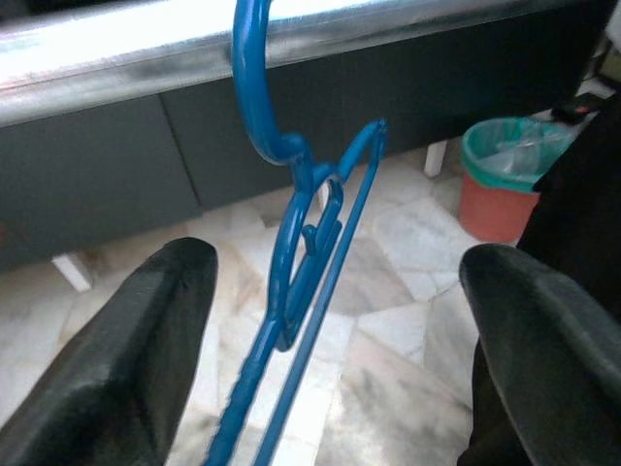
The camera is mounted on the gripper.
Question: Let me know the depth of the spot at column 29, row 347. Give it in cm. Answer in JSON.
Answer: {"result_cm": 93.8}

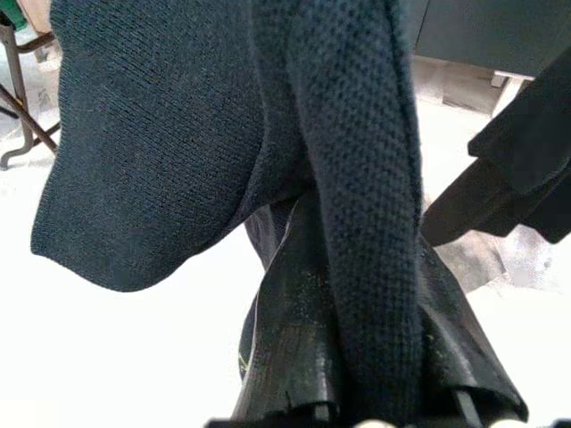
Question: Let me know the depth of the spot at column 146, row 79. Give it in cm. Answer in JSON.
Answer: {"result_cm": 8.5}

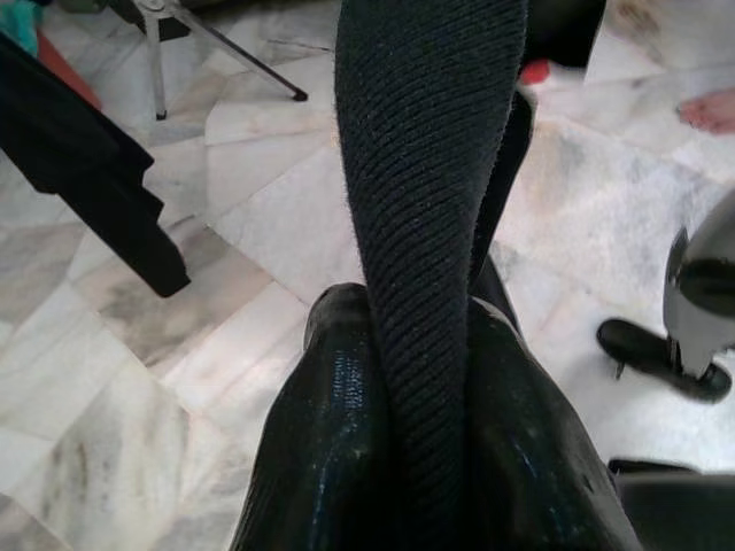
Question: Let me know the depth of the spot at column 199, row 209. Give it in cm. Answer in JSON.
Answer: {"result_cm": 104.7}

